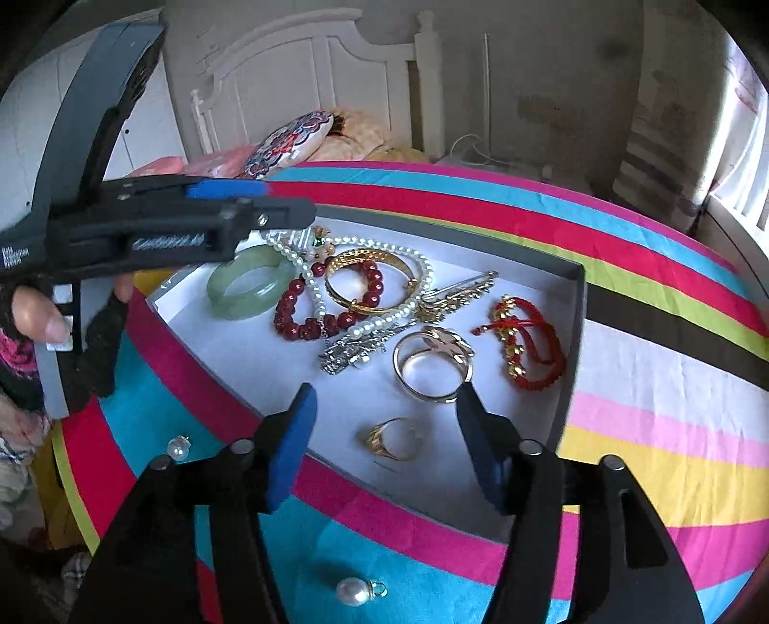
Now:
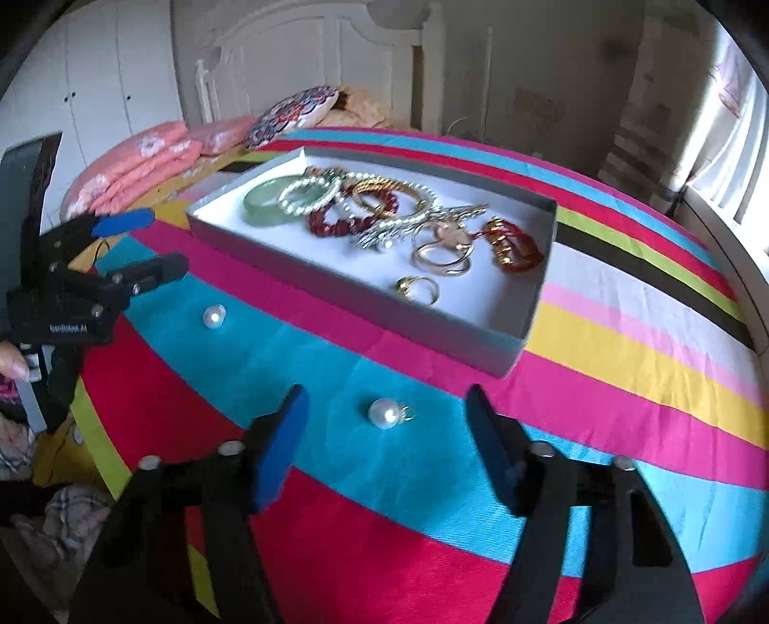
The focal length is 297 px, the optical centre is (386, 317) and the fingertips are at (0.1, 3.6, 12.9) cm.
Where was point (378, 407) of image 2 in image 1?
[346, 586]
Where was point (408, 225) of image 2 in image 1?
[392, 325]
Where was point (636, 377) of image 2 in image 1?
[661, 503]
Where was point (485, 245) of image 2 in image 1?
[492, 343]
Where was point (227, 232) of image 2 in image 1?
[181, 343]
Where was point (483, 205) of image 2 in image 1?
[491, 274]
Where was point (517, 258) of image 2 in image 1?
[534, 364]
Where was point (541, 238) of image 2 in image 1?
[564, 322]
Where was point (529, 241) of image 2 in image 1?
[549, 332]
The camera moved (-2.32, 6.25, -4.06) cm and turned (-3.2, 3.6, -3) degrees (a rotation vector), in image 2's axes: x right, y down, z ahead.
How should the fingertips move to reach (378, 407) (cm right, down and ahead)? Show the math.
Match in image 1: (346, 586)
Lens distortion: too large to triangulate
Depth ≈ 12.3 cm
Right of the camera ≈ -0.4 cm
Down from the camera ≈ 3.9 cm
Offset = (right, down, depth) − fingertips = (-0.4, 3.9, 12.3) − (0.1, 3.6, 12.9) = (-0.5, 0.3, -0.6) cm
Would the fingertips close on that exact spot? yes
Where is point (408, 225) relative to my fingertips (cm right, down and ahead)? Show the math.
Match in image 1: (392, 325)
Lens distortion: small
Corrected for the turn = (392, 325) rotated by (3.2, -3.6, 3) degrees = (373, 308)
Parallax in y = 308 − 225 = 83 px
Pixels from centre = 308 − 317 = -9 px
Depth = (focal length × move down − pixels from centre × move ahead) ÷ parallax = (297 × 6.25 − (-9) × (-4.06)) ÷ 83 = (1856.25 − 36.54) ÷ 83 = 1819.71 ÷ 83 = 21.9 cm
Right of the camera ≈ 1.7 cm
Down from the camera ≈ -7.0 cm
Offset = (right, down, depth) − fingertips = (1.7, -7.0, 21.9) − (0.1, 3.6, 12.9) = (1.6, -10.6, 9.0) cm
Would the fingertips close on that exact spot? no
